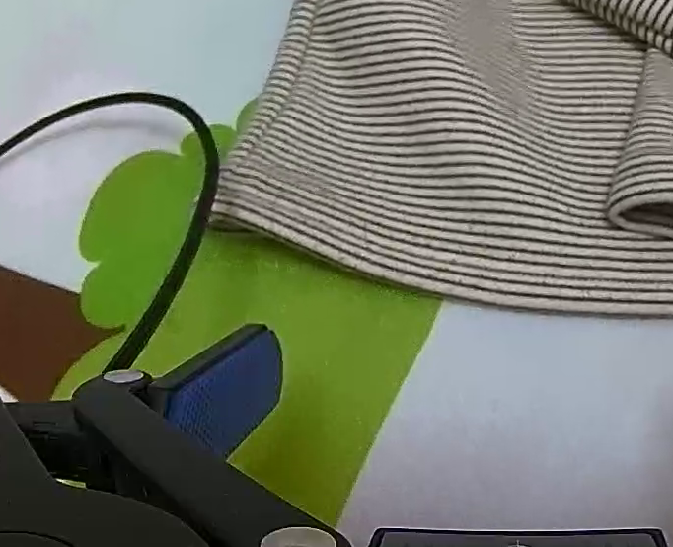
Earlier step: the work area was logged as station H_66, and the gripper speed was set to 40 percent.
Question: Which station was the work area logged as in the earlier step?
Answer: Station H_66

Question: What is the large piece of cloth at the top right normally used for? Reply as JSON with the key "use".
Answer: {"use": "wearing as clothing"}

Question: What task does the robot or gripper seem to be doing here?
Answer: Handling or folding a garment

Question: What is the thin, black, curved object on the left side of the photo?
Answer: It is a cable.

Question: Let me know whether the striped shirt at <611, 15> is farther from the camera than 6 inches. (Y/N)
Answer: Y

